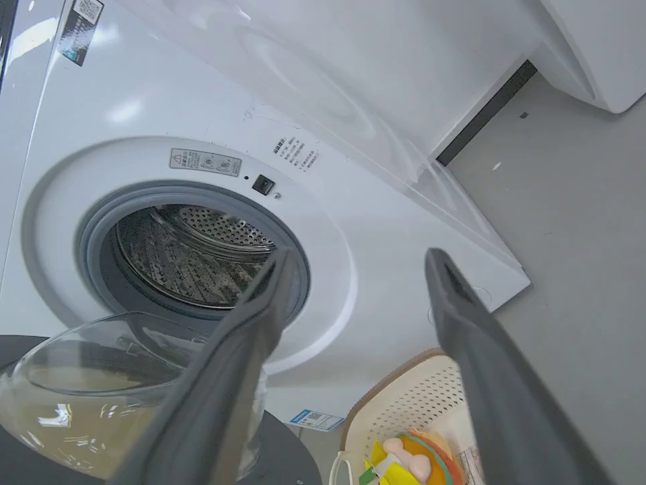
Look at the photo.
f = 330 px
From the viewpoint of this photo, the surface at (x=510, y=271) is 517 mm away.
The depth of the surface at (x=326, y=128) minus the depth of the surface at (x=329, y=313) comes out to -163 mm.
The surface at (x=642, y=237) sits 439 mm from the camera.
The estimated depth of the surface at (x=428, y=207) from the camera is 450 mm.
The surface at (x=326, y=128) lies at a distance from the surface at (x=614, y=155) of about 519 mm.
